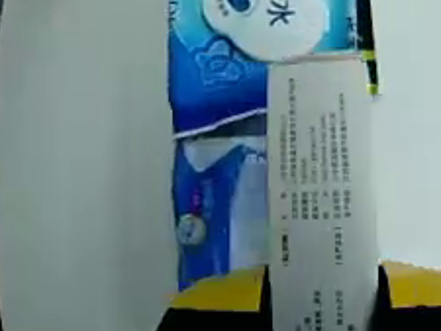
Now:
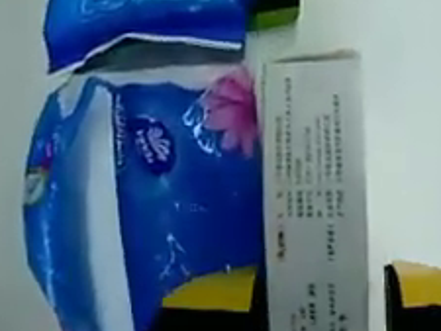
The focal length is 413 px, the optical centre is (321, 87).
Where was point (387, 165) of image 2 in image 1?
[438, 198]
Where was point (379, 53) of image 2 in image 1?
[433, 119]
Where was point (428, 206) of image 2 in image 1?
out of view
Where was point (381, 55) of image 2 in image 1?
[435, 120]
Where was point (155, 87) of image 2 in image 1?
hidden
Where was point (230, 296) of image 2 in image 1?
on the gripper
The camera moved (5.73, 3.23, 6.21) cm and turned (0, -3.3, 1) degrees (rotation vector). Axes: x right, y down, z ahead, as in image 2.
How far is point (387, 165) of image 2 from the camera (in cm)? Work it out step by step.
Match in image 1: (438, 198)
Lens distortion: too large to triangulate
Estimated depth ~ 16.5 cm
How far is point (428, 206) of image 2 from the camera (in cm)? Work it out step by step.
Match in image 1: out of view, so can't triangulate
Estimated depth ~ 15.9 cm
